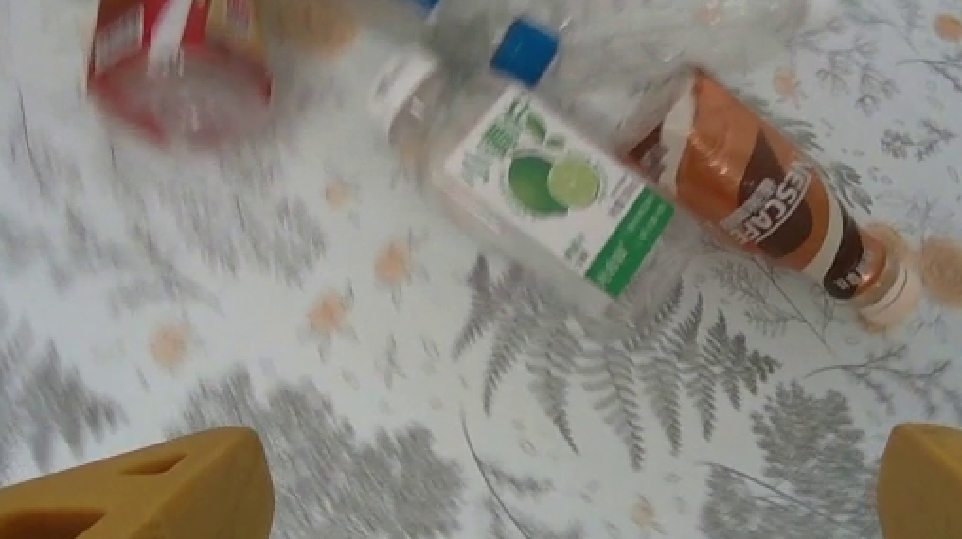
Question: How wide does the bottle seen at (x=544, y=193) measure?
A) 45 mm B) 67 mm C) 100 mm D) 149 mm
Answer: B

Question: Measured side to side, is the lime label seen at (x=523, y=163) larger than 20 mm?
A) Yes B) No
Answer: A

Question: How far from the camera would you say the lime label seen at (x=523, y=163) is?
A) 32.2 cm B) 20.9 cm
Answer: A

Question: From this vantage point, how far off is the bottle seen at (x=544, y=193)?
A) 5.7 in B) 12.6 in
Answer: B

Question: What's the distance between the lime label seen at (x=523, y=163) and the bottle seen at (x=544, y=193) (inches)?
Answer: 0.6 in

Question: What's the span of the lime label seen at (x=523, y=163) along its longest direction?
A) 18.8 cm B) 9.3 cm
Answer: B

